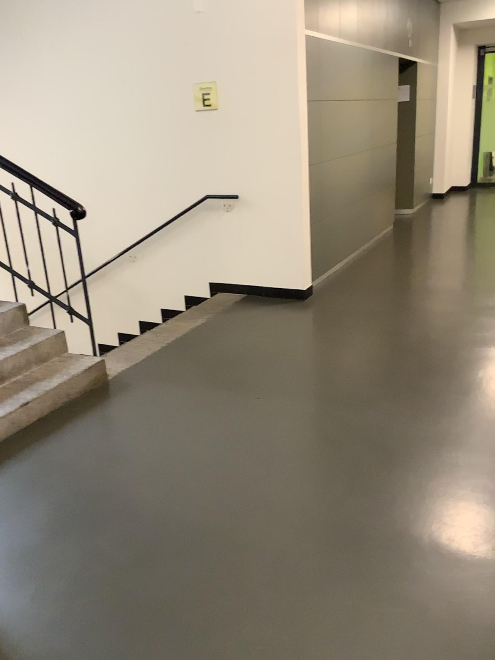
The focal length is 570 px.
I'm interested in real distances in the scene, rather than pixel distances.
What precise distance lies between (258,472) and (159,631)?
891 mm

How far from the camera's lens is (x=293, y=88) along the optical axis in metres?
4.35

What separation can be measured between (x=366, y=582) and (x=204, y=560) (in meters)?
0.56

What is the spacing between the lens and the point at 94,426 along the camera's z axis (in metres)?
3.02

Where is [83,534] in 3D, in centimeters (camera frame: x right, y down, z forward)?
(-63, 78, 221)

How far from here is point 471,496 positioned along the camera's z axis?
7.51 ft

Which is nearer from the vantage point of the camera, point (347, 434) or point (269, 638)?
point (269, 638)

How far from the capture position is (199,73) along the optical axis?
4674mm

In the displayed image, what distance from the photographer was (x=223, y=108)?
4.69 m

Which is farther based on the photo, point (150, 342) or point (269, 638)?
point (150, 342)

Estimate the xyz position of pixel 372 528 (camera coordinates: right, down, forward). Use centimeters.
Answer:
(47, 74, 215)

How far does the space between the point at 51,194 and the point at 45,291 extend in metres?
0.63

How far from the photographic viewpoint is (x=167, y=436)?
2871 millimetres

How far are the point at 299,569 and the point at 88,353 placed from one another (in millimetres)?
2211

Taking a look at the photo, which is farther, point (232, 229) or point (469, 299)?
point (232, 229)

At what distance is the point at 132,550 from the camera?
6.93 ft

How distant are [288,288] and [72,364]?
2112 millimetres

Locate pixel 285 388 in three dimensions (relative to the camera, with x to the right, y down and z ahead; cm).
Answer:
(22, 34, 333)

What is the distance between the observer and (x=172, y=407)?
3.18m

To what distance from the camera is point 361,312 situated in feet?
14.7

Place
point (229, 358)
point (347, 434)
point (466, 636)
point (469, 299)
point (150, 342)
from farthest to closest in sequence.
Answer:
point (469, 299) → point (150, 342) → point (229, 358) → point (347, 434) → point (466, 636)

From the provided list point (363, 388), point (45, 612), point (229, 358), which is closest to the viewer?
point (45, 612)

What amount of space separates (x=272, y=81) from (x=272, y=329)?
1935 mm
